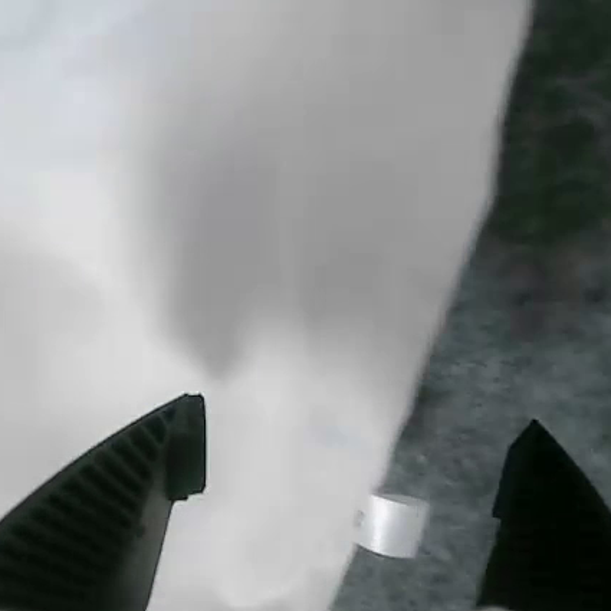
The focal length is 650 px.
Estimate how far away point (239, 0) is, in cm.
12.8
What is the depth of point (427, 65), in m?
0.126
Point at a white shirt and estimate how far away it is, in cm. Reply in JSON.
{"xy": [107, 210], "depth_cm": 14.4}
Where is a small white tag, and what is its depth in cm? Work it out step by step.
Position in the image: (393, 524)
Opposite edges: (359, 520), (423, 530)
Size in pixels = sqrt((423 - 359)^2 + (530 - 520)^2) = 65 px
True size ≈ 1.5 cm
Depth = focal length * true size / size in pixels = 650 * 1.5 / 65 = 15.0 cm
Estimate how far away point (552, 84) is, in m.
0.124
